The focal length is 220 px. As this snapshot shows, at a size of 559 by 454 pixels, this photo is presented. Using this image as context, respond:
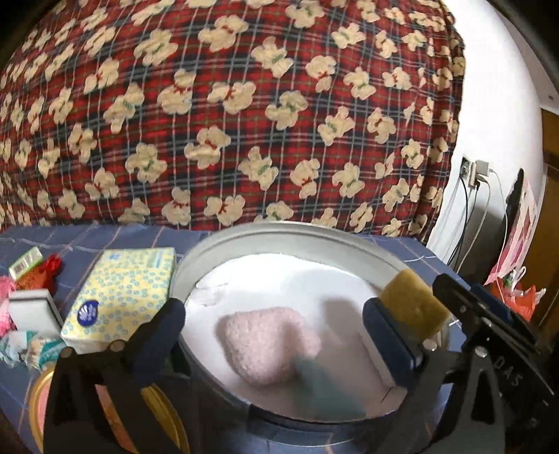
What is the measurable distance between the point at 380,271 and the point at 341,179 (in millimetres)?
214

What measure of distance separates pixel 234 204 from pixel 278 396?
327 millimetres

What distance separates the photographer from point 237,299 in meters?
0.24

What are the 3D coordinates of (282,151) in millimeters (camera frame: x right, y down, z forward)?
(16, -158, 361)

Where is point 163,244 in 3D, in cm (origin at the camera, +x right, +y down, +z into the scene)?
(-17.8, 0.9, 31.5)

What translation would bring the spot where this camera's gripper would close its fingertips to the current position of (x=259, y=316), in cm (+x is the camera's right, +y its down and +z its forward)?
(-1.1, 3.0, 3.8)

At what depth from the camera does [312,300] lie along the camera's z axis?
25.2 centimetres

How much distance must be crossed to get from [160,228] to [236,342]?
28.8cm

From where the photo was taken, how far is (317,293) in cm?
26.5

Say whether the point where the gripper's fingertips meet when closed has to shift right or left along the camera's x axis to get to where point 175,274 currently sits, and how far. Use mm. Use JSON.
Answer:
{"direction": "left", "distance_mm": 81}

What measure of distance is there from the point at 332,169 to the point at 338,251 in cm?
18.0

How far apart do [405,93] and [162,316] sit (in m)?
0.55

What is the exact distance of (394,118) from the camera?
0.35 metres

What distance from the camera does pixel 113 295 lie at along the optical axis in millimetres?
136

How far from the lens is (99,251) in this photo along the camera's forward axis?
0.858ft

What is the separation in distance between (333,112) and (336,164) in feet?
0.34

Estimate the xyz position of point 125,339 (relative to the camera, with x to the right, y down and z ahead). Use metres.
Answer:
(-0.100, 0.068, 0.107)

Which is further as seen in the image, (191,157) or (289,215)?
(289,215)

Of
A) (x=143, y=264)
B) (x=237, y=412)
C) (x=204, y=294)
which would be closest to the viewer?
(x=237, y=412)

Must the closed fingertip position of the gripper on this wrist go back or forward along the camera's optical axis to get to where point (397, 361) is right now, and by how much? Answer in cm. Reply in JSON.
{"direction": "back", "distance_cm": 6.4}

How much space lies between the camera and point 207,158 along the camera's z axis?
0.33 metres

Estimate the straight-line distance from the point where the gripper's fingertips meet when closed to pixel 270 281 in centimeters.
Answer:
14.7

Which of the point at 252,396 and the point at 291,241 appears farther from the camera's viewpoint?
the point at 291,241

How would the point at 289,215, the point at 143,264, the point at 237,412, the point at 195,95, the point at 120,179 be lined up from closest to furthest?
1. the point at 237,412
2. the point at 143,264
3. the point at 195,95
4. the point at 120,179
5. the point at 289,215

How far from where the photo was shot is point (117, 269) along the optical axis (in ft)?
0.54

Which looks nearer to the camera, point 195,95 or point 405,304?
point 405,304

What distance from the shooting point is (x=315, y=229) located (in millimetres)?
309
